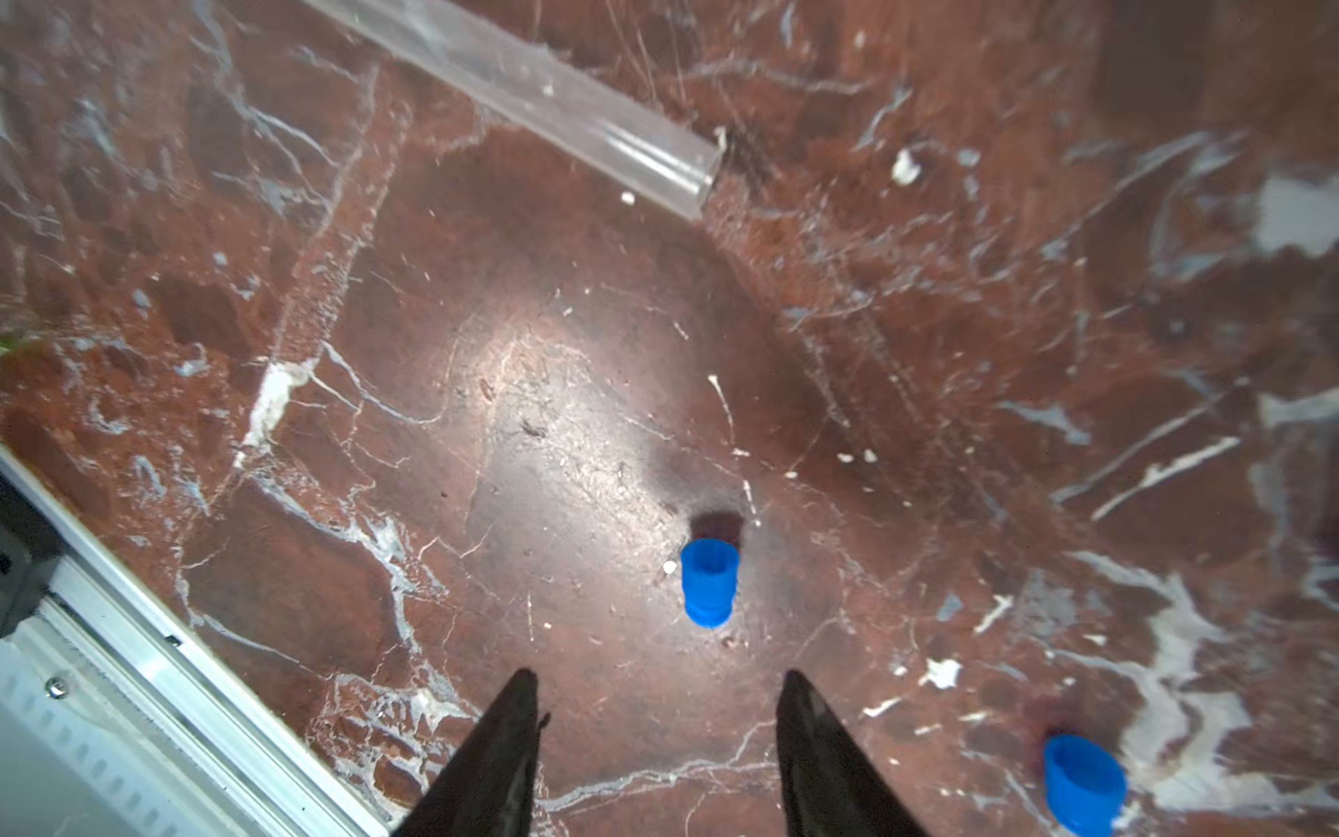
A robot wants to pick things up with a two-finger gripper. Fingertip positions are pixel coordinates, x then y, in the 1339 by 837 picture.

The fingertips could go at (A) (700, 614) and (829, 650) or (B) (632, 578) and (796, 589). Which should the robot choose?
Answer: B

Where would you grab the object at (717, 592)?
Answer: [[646, 566], [775, 591]]

